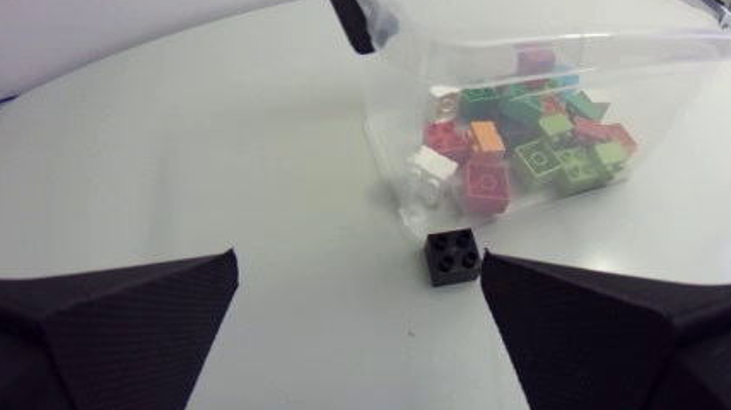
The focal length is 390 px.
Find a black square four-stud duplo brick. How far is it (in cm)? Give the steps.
Pixel: (451, 251)
Edges: (448, 232), (458, 283)
Apparent size = √((458 − 448)² + (283 − 232)²) = 52 px
Physical size ≈ 3.4 cm
Depth = focal length × physical size ÷ apparent size = 390 × 3.4 ÷ 52 = 25.5 cm
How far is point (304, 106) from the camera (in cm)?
36.6
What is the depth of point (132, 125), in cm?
36.0
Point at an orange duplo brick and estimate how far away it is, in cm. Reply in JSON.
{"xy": [485, 142], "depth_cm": 18.6}
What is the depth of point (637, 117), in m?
0.207
